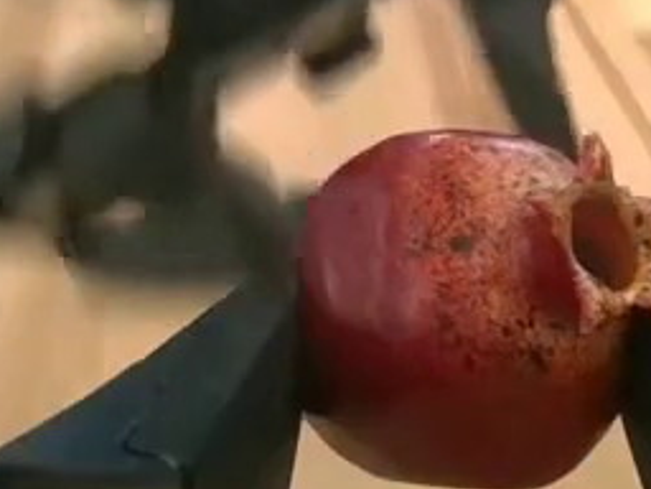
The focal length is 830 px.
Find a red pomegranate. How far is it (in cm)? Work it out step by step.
Pixel: (466, 299)
Opposite edges: (475, 487), (494, 133)
Apparent span = √((494 − 475)² + (487 − 133)²) = 355 px
Real span ≈ 4.0 cm
Distance = focal length × real span / apparent span = 830 × 4.0 / 355 = 9.4 cm
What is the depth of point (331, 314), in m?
0.091
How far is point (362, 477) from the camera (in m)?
0.233
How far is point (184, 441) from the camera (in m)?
0.061
